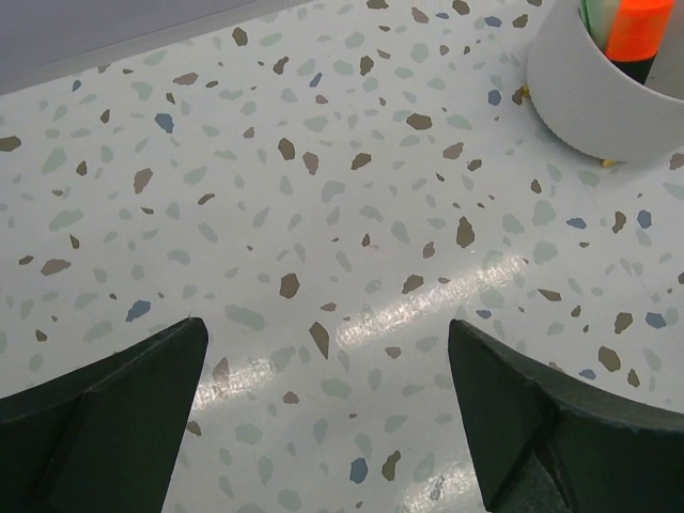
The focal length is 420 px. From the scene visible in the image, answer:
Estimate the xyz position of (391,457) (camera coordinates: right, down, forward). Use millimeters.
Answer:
(29, 134, 280)

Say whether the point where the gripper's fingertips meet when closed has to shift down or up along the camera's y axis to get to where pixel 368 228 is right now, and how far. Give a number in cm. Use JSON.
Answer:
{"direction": "up", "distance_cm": 4.9}

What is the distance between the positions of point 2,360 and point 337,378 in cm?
23.3

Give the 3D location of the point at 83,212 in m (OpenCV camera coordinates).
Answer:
(-0.203, -0.037, 0.317)

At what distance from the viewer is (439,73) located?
14.22 inches

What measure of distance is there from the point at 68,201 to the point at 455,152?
308 mm

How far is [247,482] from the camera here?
0.894ft

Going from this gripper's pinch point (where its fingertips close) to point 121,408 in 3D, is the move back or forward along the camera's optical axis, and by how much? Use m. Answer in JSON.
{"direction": "back", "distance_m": 0.057}

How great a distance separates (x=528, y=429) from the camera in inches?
3.32

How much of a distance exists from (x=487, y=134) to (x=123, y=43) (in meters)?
0.326

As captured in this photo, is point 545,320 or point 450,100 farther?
point 450,100

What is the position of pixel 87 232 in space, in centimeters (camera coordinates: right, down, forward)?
(-19.8, -2.1, 31.3)

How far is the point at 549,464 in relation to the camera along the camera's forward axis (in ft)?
0.248

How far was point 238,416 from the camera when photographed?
0.283m

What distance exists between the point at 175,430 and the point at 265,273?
193 mm

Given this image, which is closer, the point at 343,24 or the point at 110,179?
the point at 110,179

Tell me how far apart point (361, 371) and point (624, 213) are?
24.6 centimetres

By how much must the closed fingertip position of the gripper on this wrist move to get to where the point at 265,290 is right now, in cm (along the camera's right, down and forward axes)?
(-5.3, -0.2, 15.8)

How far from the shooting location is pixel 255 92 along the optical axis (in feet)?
1.147

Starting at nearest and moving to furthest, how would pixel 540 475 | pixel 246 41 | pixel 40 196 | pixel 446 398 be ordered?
pixel 540 475 < pixel 446 398 < pixel 40 196 < pixel 246 41

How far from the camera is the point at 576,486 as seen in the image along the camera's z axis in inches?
2.63

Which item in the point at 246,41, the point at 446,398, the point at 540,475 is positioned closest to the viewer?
the point at 540,475

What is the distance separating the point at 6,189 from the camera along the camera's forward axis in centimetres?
31.9

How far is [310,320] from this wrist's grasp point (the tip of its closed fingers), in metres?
0.156

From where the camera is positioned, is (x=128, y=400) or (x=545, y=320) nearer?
(x=128, y=400)

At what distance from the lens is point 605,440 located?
0.195 ft

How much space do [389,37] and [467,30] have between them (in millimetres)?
72
